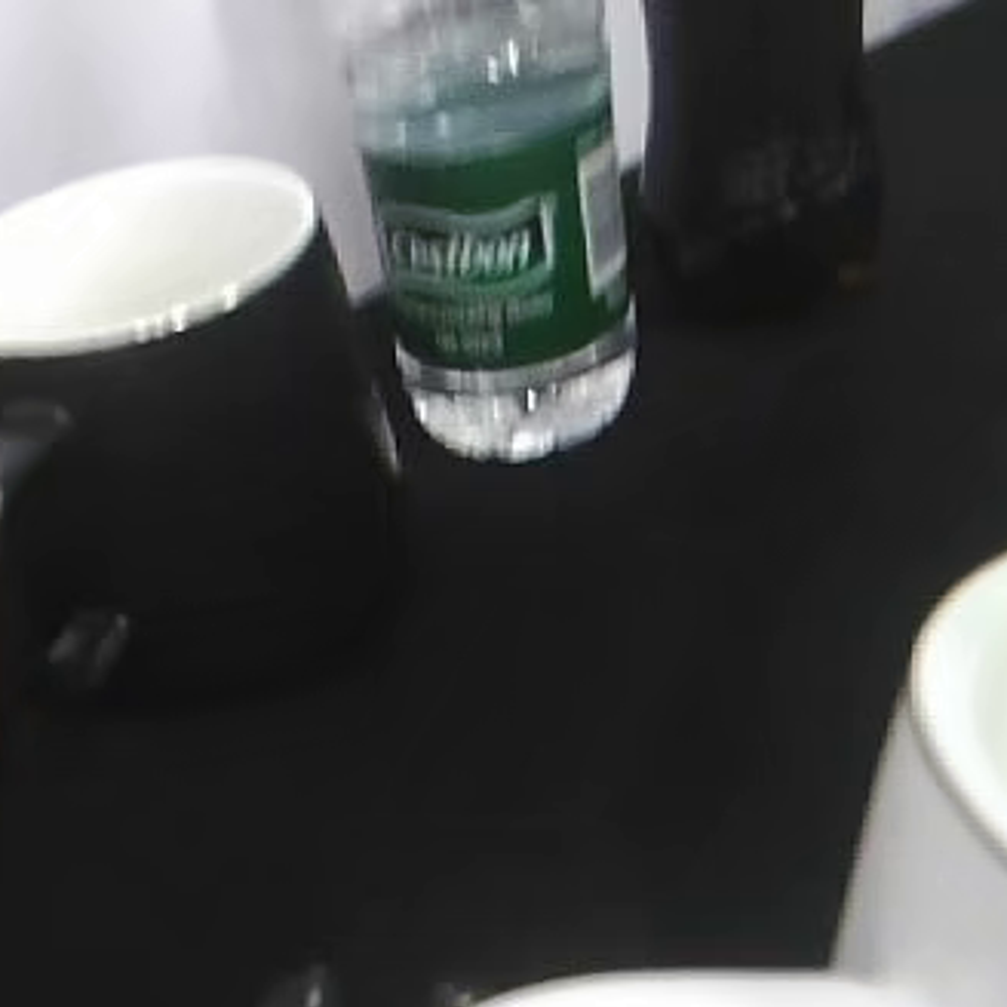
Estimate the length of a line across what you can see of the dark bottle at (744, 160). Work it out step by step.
Real size: about 4.9 cm
Endpoints: (645, 162), (875, 158)
Size in the image = sqrt((875 - 645)^2 + (162 - 158)^2) = 230 px
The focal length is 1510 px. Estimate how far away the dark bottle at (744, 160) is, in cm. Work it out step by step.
Distance from the camera = focal length * real size / size in the image = 1510 * 4.9 / 230 = 32.2 cm
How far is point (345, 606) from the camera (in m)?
0.273
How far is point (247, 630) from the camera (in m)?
0.264
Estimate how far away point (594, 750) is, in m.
0.240
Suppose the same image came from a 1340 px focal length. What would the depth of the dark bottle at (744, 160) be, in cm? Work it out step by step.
Distance from the camera = focal length * real size / size in the image = 1340 * 4.9 / 230 = 28.5 cm
